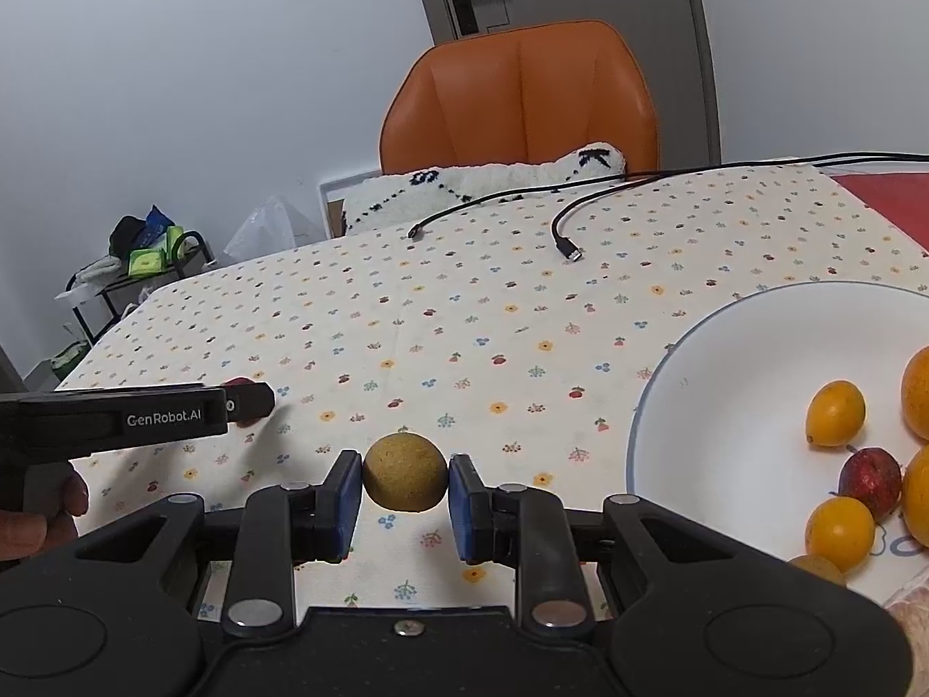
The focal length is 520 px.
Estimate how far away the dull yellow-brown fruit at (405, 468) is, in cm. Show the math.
True size ≈ 2.1 cm
Opposite edges: (405, 432), (405, 511)
Size in the image = 511 − 432 = 79 px
Distance from the camera = focal length × true size ÷ size in the image = 520 × 2.1 ÷ 79 = 13.8 cm
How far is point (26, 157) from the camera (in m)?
1.683
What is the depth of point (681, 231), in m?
0.330
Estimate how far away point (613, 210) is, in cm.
39.2
